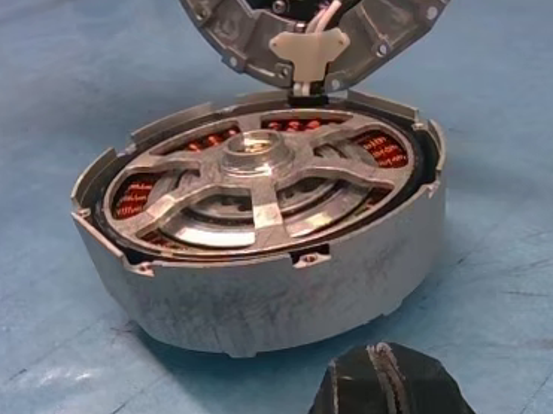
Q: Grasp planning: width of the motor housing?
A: 88 millimetres
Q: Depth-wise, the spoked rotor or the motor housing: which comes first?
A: The motor housing
